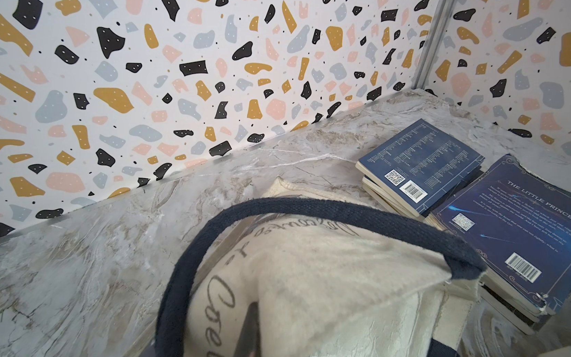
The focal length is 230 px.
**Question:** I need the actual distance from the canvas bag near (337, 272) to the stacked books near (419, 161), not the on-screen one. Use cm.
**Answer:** I get 41.0 centimeters.

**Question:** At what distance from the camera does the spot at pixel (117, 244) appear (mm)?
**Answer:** It's about 412 millimeters away.

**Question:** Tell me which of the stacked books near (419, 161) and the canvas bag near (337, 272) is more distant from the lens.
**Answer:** The stacked books lies farther out.

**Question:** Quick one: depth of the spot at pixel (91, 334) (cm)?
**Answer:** I'd say 31.5 centimeters.

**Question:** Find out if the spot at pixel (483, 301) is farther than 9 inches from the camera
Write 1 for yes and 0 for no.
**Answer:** 1

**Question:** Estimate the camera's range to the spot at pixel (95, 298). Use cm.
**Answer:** It's 34.8 centimeters away.

